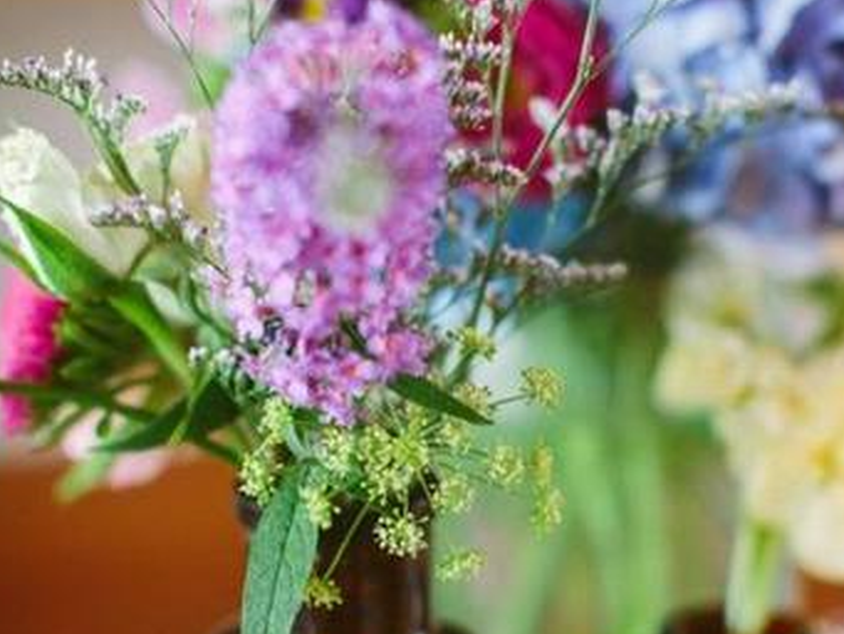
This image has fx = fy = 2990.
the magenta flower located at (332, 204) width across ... 4 cm
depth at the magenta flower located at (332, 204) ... 50 cm
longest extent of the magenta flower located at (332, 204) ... 7 cm
